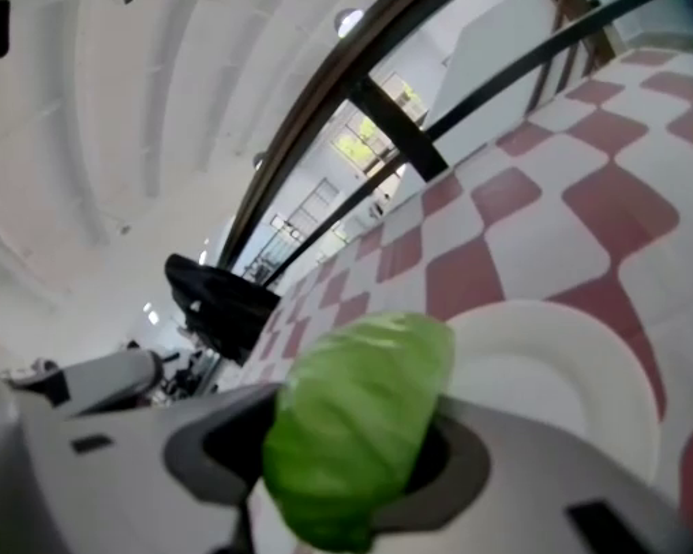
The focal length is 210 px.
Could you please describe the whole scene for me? A gripper is holding a green, leafy-looking object above a table with a red and white checked covering, where a pale round plate sits. Behind it are a dark railing or frame, a white ceiling and windows, and a black item stands out on the left. The view is tilted and distorted by a wide-angle lens.
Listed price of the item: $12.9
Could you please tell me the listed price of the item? $12.9
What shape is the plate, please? Round
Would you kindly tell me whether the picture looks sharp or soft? Rather soft and slightly blurry
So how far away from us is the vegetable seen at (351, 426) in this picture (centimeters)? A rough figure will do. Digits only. 6
